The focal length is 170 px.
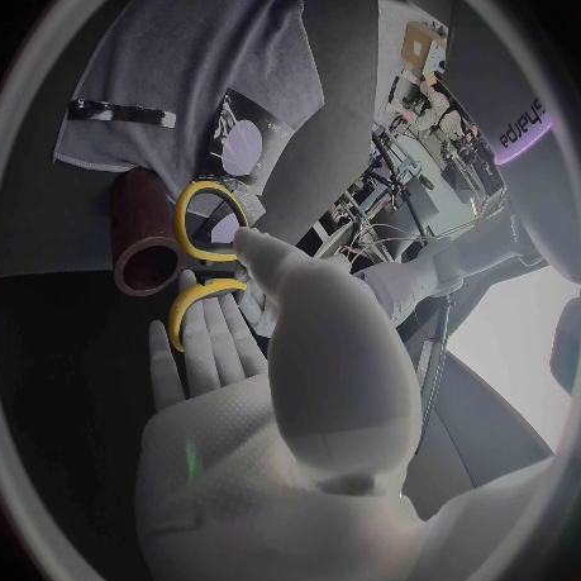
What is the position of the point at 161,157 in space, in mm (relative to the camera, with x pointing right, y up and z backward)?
(-168, 141, -158)

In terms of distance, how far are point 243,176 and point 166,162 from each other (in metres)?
0.146

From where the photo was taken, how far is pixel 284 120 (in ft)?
0.805

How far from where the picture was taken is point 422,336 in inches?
76.08

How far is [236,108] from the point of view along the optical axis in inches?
7.04

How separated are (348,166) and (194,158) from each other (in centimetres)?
49.6

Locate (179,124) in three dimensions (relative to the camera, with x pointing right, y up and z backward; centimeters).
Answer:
(-13.6, 16.6, -14.5)

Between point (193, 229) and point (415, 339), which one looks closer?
point (193, 229)

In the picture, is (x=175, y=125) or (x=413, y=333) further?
(x=413, y=333)

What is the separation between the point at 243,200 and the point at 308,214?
31.7 centimetres

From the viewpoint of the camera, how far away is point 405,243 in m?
1.120

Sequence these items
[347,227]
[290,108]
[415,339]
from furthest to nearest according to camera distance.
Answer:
[415,339], [347,227], [290,108]

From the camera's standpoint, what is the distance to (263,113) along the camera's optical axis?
0.212 metres

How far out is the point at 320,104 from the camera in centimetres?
25.5

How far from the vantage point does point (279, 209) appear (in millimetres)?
458

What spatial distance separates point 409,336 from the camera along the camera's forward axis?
210.2cm

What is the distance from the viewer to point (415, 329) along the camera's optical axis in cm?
206.3

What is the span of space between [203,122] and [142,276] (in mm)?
181

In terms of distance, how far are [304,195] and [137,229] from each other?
17.67 inches

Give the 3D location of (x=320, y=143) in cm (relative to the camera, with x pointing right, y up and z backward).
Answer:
(7.5, 28.3, -35.0)

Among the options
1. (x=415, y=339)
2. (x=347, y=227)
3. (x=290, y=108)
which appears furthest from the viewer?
(x=415, y=339)

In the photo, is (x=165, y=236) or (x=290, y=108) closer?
(x=165, y=236)

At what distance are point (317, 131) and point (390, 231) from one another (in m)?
1.134
